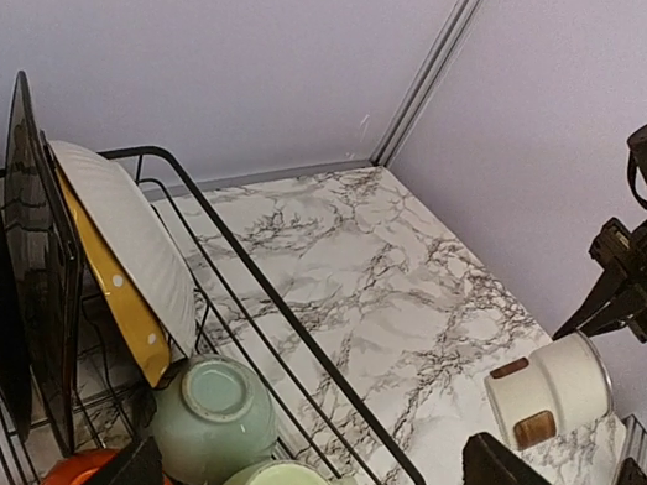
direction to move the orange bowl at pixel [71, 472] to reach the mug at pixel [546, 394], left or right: right
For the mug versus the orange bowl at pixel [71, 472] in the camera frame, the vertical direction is up.
